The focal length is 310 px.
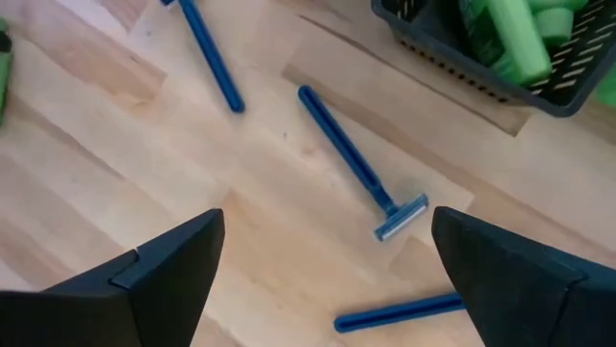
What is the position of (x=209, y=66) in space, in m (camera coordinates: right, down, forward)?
(-0.073, -0.080, 0.236)

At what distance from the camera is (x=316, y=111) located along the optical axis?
0.214 m

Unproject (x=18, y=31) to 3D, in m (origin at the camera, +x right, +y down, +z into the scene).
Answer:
(-0.249, -0.122, 0.270)

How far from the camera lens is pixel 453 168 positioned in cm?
20.3

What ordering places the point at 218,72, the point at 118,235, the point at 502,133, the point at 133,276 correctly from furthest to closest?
the point at 118,235, the point at 218,72, the point at 502,133, the point at 133,276

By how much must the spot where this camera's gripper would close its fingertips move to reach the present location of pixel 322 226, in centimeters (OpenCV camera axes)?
(0.1, 1.9, 10.8)

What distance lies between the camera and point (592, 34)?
16.0 cm

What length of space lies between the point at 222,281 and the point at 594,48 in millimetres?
257

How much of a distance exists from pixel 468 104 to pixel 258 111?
5.59 inches

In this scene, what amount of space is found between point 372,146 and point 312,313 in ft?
0.400

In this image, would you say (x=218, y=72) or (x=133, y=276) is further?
(x=218, y=72)

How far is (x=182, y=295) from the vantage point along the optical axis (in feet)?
0.254

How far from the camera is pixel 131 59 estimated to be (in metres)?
0.249

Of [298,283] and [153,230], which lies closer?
[298,283]

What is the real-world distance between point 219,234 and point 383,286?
0.144 m

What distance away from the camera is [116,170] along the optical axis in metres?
0.248

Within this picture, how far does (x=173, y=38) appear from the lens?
24.3 cm

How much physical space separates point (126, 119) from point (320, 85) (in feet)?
0.514

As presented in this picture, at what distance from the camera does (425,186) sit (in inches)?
8.11

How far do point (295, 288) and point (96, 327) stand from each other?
0.181 meters

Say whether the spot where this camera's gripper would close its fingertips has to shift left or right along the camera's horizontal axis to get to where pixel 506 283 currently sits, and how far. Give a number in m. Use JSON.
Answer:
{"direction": "right", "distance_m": 0.041}

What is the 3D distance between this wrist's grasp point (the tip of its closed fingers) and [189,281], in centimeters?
5.1

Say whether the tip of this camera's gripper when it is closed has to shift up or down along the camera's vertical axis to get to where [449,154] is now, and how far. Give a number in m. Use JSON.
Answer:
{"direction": "up", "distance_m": 0.030}

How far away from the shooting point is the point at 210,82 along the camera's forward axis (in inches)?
9.29

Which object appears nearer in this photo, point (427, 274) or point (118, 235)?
point (427, 274)

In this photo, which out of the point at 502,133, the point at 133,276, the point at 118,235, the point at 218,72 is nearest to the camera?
the point at 133,276

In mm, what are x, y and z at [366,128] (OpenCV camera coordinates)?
(41, -30, 214)
